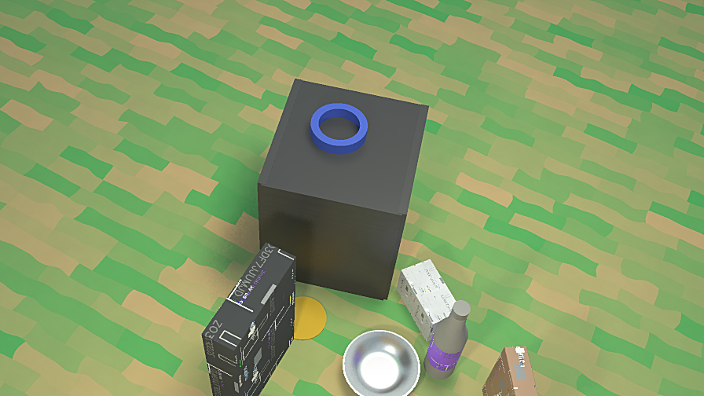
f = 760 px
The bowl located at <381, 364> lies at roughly 1.46 m from the camera.
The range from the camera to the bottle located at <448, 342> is 1.34 m.
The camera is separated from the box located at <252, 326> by 1.17 m.
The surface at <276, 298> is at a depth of 1.24 m.
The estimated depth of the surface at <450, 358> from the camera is 1.38 m.
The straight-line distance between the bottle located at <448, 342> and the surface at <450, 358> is 0.06 m.
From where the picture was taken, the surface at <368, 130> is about 1.42 m away.
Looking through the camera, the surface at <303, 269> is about 1.52 m away.
